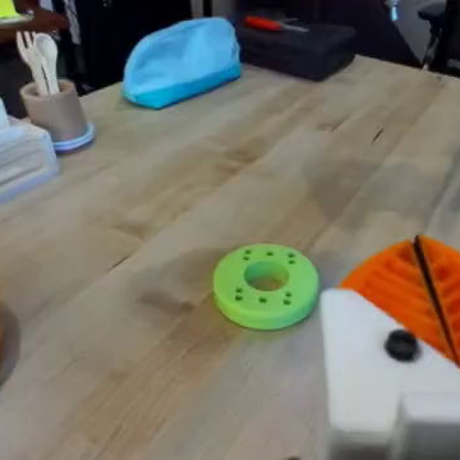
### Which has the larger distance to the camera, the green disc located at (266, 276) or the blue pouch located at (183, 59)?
blue pouch

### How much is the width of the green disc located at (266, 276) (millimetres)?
84

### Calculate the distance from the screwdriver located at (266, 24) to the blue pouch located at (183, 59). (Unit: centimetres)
20.1

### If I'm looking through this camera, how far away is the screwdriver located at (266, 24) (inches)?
32.5

